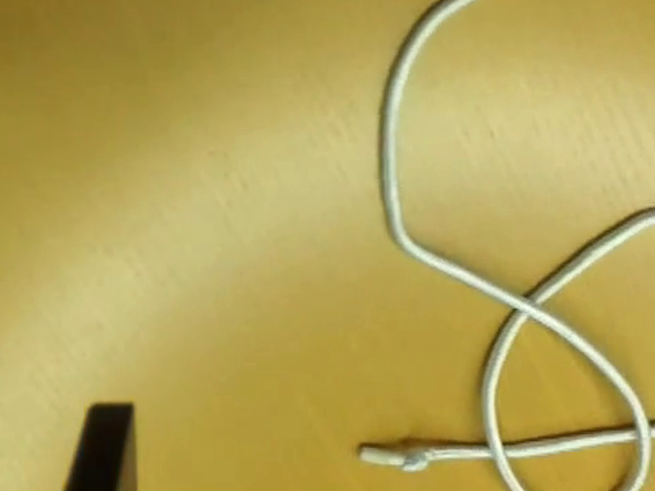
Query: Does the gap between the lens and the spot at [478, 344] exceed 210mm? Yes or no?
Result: Yes.
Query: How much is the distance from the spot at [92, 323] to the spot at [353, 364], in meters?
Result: Approximately 0.122m.
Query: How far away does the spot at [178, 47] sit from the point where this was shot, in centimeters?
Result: The spot at [178, 47] sits about 40.8cm away.
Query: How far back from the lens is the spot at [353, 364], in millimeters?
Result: Roughly 462mm from the viewpoint.
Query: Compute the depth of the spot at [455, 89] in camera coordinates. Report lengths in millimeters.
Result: Somewhere near 440mm.
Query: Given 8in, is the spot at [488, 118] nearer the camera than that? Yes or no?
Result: No.
